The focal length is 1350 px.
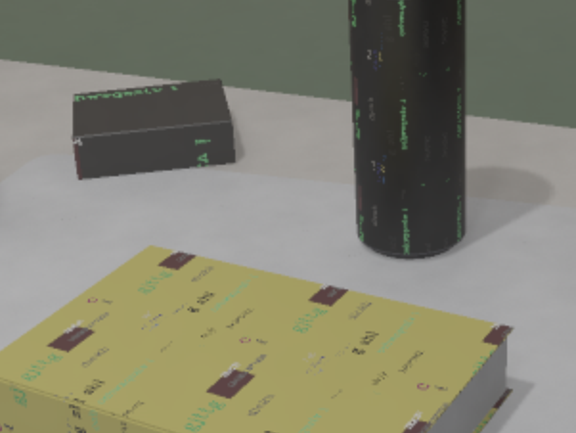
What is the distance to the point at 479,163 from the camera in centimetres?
74.7

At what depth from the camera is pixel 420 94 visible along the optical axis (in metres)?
0.608

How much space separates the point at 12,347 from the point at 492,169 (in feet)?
1.023

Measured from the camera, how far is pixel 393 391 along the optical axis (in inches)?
19.32

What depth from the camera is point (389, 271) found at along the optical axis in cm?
63.9

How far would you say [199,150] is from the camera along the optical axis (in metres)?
0.760

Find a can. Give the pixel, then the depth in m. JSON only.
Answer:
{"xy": [408, 104], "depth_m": 0.610}

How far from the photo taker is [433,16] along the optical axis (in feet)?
1.951

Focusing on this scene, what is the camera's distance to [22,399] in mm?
510

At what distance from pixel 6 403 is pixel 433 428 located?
16.5cm

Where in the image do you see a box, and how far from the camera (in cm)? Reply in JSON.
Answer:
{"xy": [152, 129], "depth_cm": 75.1}

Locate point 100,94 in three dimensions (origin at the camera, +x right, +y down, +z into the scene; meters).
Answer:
(-0.113, -0.073, 0.807)

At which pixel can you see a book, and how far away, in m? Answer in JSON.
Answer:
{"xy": [253, 395], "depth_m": 0.493}

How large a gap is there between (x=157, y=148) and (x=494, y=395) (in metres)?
0.295

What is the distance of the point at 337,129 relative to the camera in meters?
0.806

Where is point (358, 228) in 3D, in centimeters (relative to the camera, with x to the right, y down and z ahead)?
(3.4, 0.6, 65.9)
